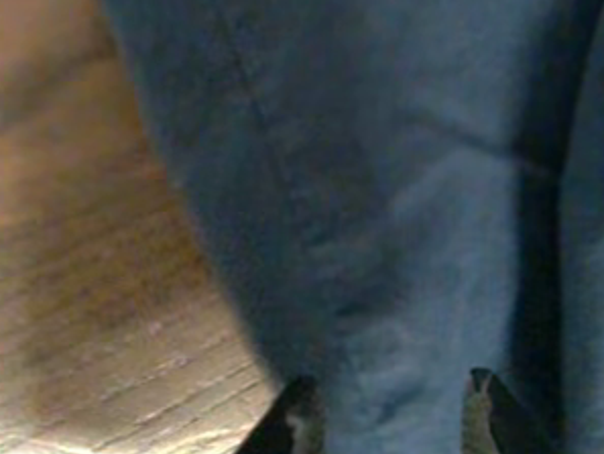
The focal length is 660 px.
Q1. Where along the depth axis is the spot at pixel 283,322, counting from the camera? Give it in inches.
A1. 4.8 inches

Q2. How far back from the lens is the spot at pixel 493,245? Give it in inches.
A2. 4.9 inches

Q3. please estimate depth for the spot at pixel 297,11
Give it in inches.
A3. 4.7 inches

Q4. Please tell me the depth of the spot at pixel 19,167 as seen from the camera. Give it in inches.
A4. 4.7 inches

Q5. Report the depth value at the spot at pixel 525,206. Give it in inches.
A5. 5.0 inches

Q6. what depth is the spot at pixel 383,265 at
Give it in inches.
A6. 4.8 inches

